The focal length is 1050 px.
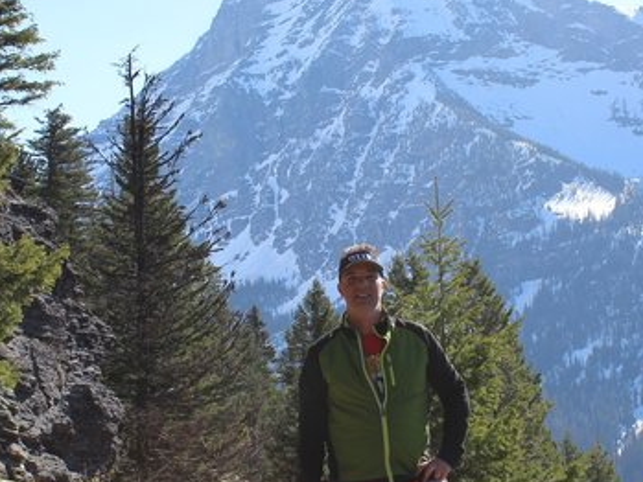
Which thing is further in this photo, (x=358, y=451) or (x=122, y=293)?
(x=122, y=293)

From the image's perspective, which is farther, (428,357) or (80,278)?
(80,278)

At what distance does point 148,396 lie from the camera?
73.6 ft

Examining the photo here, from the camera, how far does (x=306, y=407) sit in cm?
605

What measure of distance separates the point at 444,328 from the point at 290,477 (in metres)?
7.37

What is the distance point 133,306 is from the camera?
75.7 ft

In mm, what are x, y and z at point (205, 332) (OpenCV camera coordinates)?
(-2587, 2053, 23678)

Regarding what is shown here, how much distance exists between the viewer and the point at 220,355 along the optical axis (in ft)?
78.6

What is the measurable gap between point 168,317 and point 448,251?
902 cm

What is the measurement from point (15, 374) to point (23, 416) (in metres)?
1.82

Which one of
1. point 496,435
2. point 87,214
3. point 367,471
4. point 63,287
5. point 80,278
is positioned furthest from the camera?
point 87,214

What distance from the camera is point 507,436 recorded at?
13.0 meters

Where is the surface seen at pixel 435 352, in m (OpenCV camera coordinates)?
(0.68, 0.66, 6.20)

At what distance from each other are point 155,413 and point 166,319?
2468mm

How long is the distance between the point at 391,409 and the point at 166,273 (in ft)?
58.6

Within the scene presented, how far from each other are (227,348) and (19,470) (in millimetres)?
13458

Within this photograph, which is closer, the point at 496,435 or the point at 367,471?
the point at 367,471

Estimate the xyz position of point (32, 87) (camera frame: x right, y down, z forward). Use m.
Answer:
(-6.14, -3.26, 22.94)

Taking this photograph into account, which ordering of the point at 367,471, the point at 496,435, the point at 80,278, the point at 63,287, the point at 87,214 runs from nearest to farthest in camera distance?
1. the point at 367,471
2. the point at 496,435
3. the point at 63,287
4. the point at 80,278
5. the point at 87,214

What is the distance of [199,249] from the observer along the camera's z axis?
23.4 m

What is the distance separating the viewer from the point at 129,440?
2059 centimetres

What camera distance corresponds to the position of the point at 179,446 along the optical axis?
21.1 m

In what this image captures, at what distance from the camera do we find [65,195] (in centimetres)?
3943
